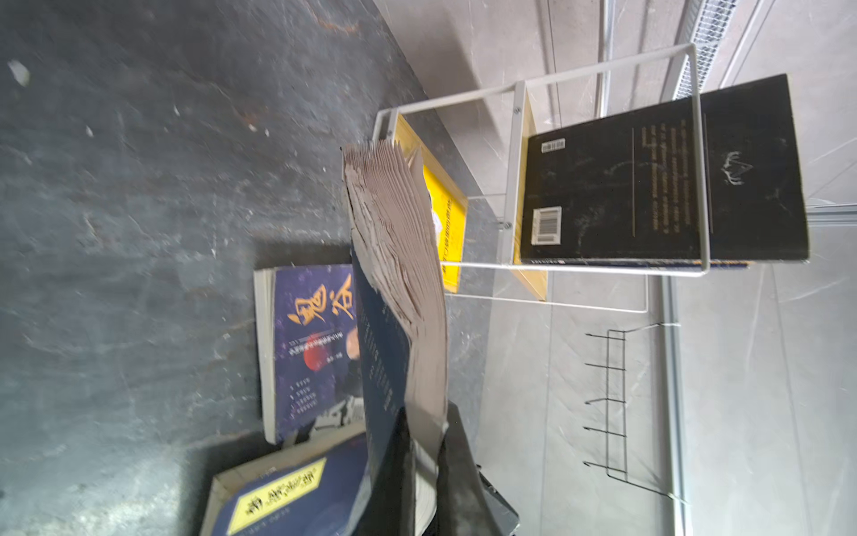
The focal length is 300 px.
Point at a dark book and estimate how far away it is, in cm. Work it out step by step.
Location: (305, 296)
Edge pixels: (302, 266), (313, 420)
Apparent span = sqrt((313 - 302)**2 + (420 - 266)**2) = 154 px
Actual span ~ 14.9 cm
Depth = focal length * actual span / apparent span = 300 * 14.9 / 154 = 29.0 cm
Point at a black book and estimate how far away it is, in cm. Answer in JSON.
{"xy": [611, 170], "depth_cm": 29.7}
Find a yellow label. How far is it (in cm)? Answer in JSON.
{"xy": [269, 497], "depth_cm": 26.8}
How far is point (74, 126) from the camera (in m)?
0.181
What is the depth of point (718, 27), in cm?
38.5
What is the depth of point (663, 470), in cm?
71.9
